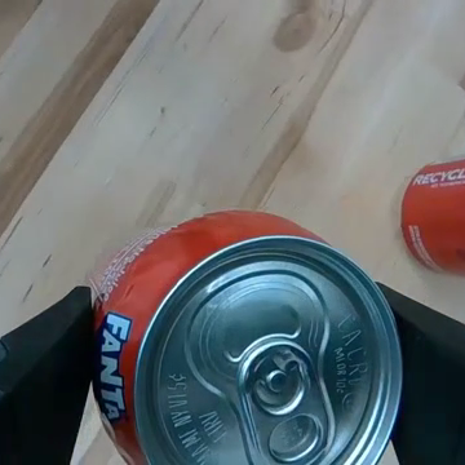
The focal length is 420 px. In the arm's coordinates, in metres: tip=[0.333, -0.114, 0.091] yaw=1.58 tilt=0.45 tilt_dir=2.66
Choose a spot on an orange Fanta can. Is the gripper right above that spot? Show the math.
Orange Fanta can: pixel (248, 342)
Where the gripper would land: (218, 308)
Gap right in the picture ≈ -0.003 m
Gap up in the picture ≈ -0.003 m
Picture right, in the arm's axes = (cos(yaw), sin(yaw)) = (cos(1.58), sin(1.58)) = (-0.009, 1.000)
Picture up, in the arm's axes = (-sin(yaw), cos(yaw)) = (-1.000, -0.009)
Move = gap right × picture right + gap up × picture up = -0.003 × (-0.009, 1.000) + (-0.003) × (-1.000, -0.009) = (0.003, -0.003) m
Goal = tip + move = (0.333, -0.114) + (0.003, -0.003) = (0.336, -0.117) m
Distance to move = √(0.003² + (-0.003)²) = 0.004 m
Lined up (within 0.02 m)? 0.004 < 0.02, so yes
